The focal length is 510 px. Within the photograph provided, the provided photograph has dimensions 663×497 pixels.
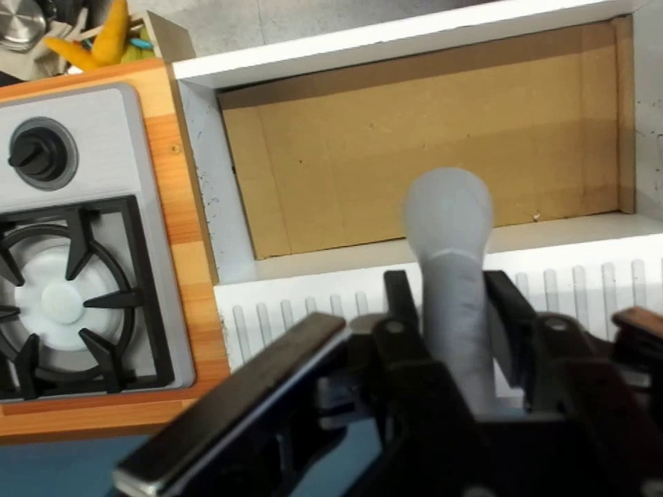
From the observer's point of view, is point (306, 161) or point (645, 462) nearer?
point (645, 462)

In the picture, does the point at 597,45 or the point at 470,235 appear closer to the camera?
the point at 470,235

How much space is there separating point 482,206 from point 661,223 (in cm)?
23.0

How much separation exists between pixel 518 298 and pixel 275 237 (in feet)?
1.107

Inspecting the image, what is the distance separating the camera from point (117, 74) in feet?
1.172

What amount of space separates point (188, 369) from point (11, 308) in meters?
0.133

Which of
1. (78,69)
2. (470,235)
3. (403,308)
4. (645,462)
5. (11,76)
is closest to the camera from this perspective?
(645,462)

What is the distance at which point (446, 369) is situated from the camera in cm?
10.0

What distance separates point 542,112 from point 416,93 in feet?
0.331

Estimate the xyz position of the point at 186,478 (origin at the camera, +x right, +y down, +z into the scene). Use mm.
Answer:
(-23, 36, 81)

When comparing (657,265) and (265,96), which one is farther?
(265,96)

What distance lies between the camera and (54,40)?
2.586 ft

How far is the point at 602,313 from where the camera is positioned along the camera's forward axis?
0.325 meters

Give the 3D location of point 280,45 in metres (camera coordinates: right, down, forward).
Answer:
(-0.034, -0.137, 0.345)

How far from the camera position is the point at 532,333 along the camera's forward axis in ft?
0.415

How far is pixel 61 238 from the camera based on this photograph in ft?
1.220

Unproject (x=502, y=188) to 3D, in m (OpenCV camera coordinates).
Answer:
(0.143, -0.050, 0.416)

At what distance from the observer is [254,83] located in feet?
1.370

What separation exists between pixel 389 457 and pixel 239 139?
38.5 cm

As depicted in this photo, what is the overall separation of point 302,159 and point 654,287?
282mm

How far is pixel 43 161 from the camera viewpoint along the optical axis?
13.90 inches

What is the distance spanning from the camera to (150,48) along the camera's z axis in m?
0.797

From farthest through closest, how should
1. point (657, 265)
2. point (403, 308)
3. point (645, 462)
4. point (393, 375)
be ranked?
point (657, 265)
point (403, 308)
point (393, 375)
point (645, 462)
